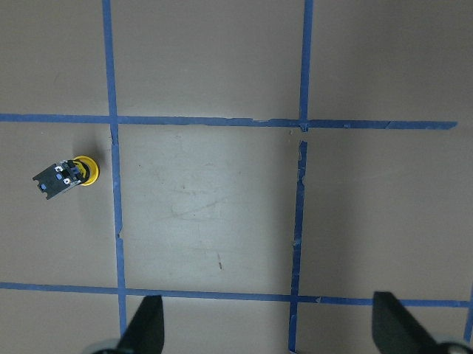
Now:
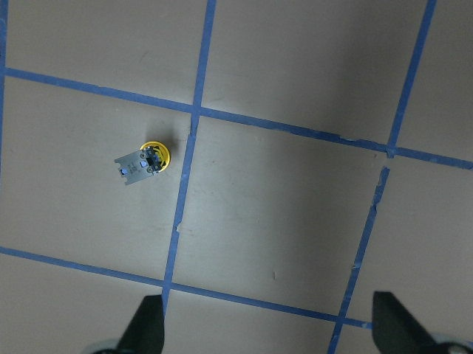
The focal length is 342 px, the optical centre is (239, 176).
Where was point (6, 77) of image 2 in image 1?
out of view
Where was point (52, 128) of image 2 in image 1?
out of view
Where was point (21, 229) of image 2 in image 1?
out of view
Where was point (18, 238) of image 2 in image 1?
out of view
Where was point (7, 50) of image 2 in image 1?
out of view
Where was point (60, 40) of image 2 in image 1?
out of view
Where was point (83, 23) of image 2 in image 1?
out of view
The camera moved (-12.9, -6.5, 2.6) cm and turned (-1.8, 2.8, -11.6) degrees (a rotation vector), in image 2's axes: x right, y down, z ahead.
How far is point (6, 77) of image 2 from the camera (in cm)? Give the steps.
In image 1: out of view, so can't triangulate
Estimated depth ≈ 39.2 cm
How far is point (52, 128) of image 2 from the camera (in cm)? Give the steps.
In image 1: out of view, so can't triangulate
Estimated depth ≈ 40.3 cm
